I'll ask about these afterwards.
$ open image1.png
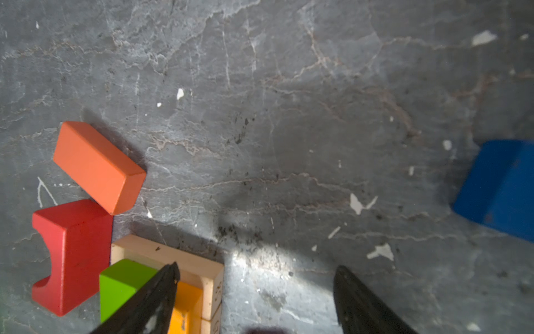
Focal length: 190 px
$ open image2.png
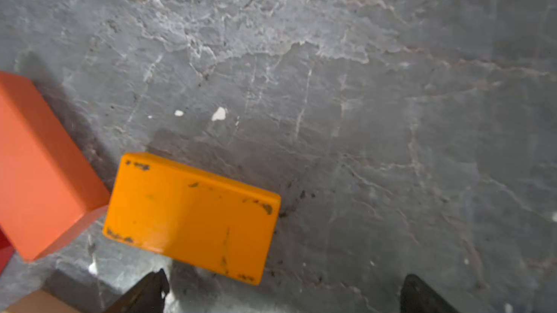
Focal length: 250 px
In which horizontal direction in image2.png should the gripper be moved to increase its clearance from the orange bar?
right
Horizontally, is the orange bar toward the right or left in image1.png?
left
